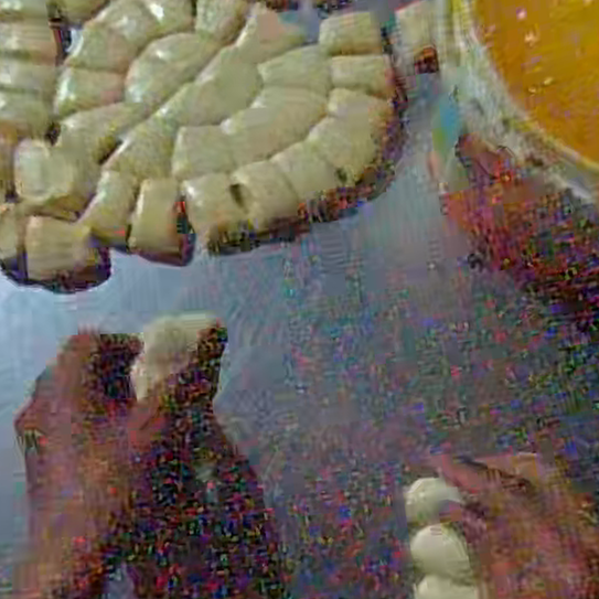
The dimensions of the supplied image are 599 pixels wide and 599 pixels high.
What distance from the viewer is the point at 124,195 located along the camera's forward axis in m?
0.52

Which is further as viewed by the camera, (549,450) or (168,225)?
(168,225)

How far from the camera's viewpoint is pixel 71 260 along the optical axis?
0.51 meters

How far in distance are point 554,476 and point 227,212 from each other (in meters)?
0.26

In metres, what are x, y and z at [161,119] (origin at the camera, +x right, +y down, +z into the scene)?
(-0.091, -0.118, 0.529)

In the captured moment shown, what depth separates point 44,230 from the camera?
0.51 m

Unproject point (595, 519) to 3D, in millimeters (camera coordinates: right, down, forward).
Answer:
(128, 95, 348)

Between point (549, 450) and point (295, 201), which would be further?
point (295, 201)

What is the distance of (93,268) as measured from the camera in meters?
0.51

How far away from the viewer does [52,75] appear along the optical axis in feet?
1.75

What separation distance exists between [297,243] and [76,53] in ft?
0.65

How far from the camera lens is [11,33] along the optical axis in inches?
21.35

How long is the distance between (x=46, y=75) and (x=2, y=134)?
4.9cm

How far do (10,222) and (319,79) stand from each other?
219 millimetres

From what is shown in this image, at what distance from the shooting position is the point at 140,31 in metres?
0.54

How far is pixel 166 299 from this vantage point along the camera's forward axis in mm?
495

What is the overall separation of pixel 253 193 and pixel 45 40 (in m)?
0.18

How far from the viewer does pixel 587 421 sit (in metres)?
0.36

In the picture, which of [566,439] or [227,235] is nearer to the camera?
[566,439]

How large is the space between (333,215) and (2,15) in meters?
0.27

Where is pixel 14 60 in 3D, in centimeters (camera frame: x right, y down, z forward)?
(-19.0, -16.0, 53.7)
